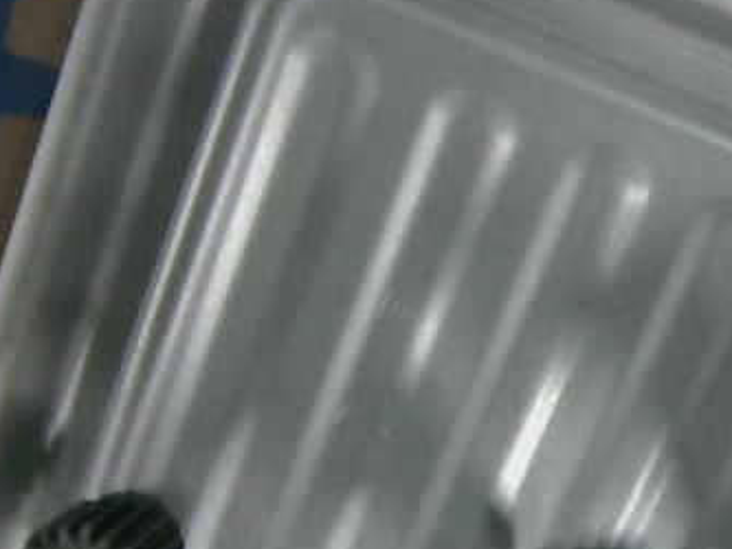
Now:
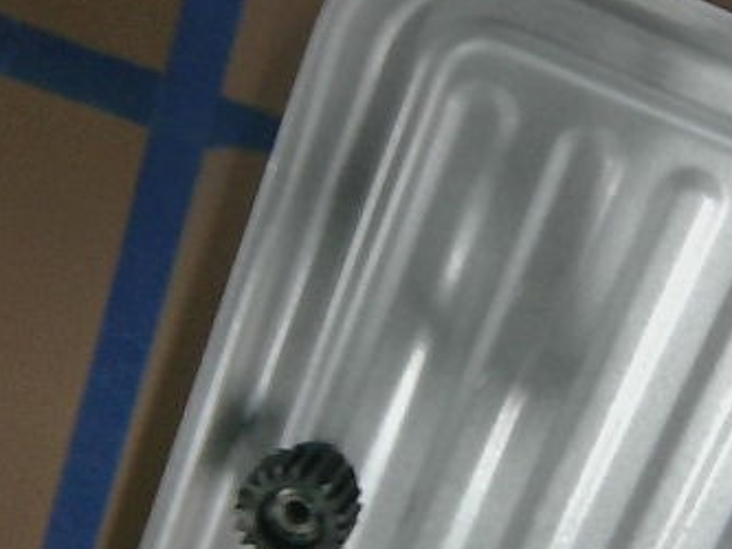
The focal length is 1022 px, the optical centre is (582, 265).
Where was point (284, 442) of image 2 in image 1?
[90, 491]
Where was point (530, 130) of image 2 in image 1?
[395, 92]
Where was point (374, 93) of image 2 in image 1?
[192, 41]
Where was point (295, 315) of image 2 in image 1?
[99, 328]
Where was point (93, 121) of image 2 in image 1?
out of view
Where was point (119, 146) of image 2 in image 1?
out of view
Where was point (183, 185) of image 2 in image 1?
out of view
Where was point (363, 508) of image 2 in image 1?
out of view
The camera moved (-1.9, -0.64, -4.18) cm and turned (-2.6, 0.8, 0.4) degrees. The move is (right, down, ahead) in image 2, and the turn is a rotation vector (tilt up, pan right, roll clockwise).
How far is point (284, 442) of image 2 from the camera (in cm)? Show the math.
Match in image 1: (90, 491)
Lens distortion: small
Corrected for the turn = (90, 491) rotated by (2.6, -0.8, -0.4) degrees = (78, 448)
Disparity in x = 78 - 284 = -206 px
Pixels from centre = 78 - 582 = -504 px
Depth = (focal length * move right - pixels from centre * move ahead) / disparity = (1022 * (-1.9) - (-504) * (-4.18)) / (-206) = (-1941.8 - 2106.72) / (-206) = -4048.52 / (-206) = 19.7 cm
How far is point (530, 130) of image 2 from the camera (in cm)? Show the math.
Match in image 1: (395, 92)
Lens distortion: small
Corrected for the turn = (395, 92) rotated by (2.6, -0.8, -0.4) degrees = (377, 45)
Disparity in x = 377 - 530 = -153 px
Pixels from centre = 377 - 582 = -205 px
Depth = (focal length * move right - pixels from centre * move ahead) / disparity = (1022 * (-1.9) - (-205) * (-4.18)) / (-153) = (-1941.8 - 856.9) / (-153) = -2798.7 / (-153) = 18.3 cm
